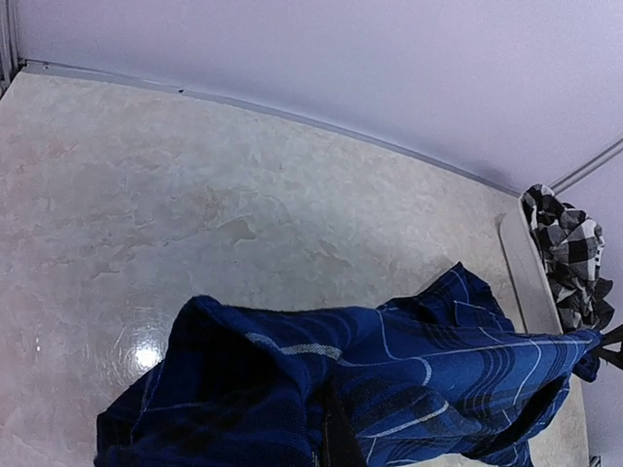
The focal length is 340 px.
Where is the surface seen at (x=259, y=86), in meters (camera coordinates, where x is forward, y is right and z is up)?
(0.460, -0.076, 0.213)

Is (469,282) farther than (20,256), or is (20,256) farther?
(469,282)

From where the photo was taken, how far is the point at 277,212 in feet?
1.31

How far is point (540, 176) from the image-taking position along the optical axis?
0.73 metres

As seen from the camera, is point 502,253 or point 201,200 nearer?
point 201,200

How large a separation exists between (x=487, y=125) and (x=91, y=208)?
63.4 centimetres

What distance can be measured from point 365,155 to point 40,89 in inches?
19.00

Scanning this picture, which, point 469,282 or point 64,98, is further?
point 469,282

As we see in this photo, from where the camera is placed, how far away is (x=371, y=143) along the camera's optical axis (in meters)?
0.57

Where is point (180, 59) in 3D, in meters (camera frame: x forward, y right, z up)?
(0.397, -0.176, 0.234)

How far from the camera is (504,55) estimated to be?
42.3 cm

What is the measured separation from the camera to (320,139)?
1.620ft

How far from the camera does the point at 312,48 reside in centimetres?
40.9

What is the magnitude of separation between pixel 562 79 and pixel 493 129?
174mm

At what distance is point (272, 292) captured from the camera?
1.156ft

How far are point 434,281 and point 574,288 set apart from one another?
297 mm

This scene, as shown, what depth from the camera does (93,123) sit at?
335 mm

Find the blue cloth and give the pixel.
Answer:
[439, 361]
